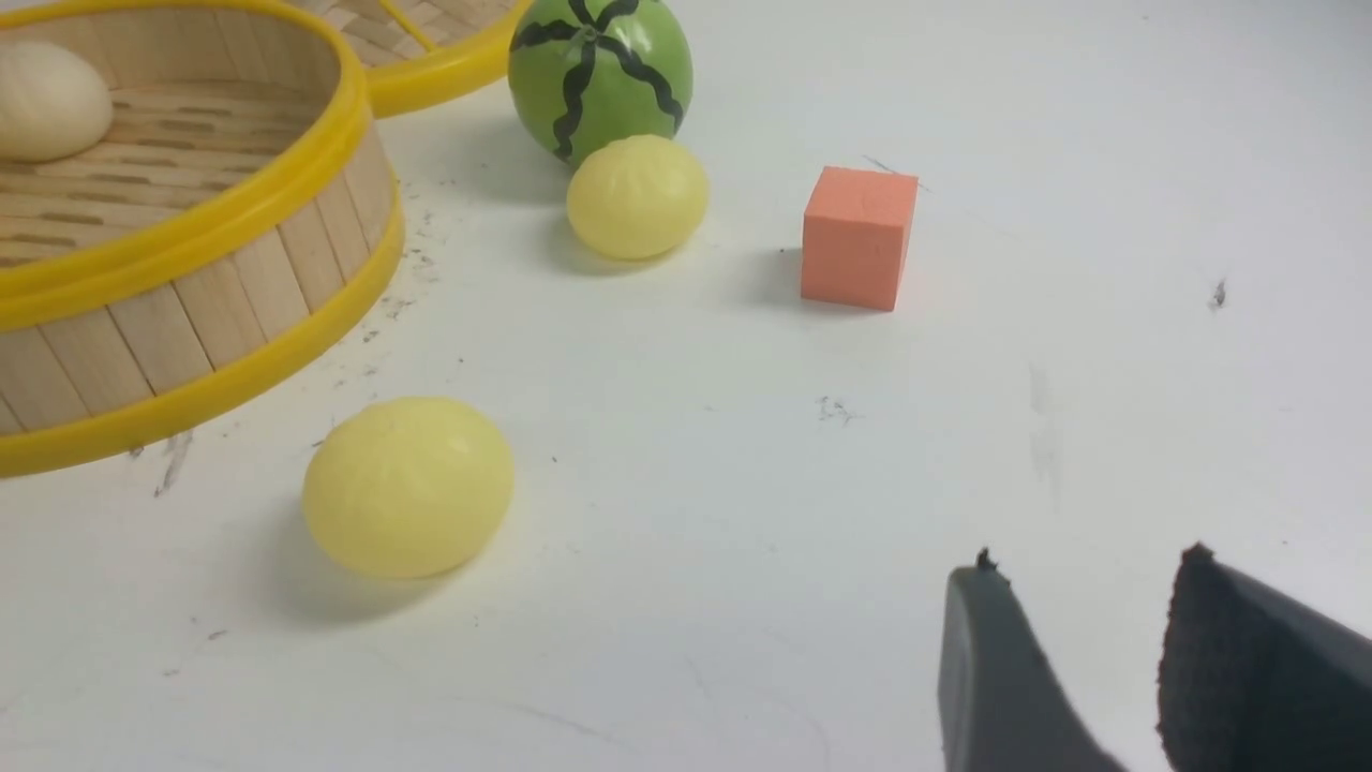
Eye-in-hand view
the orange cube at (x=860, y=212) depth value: 12.7 inches
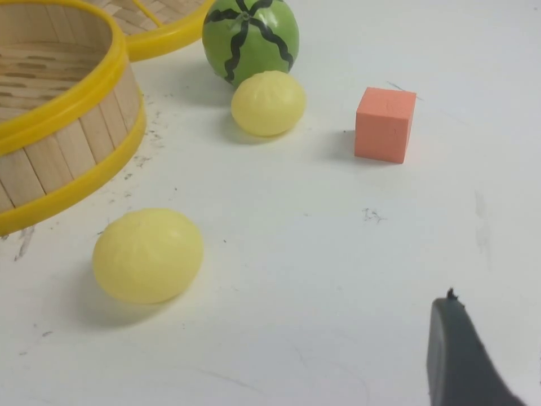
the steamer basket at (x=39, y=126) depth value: 11.3 inches
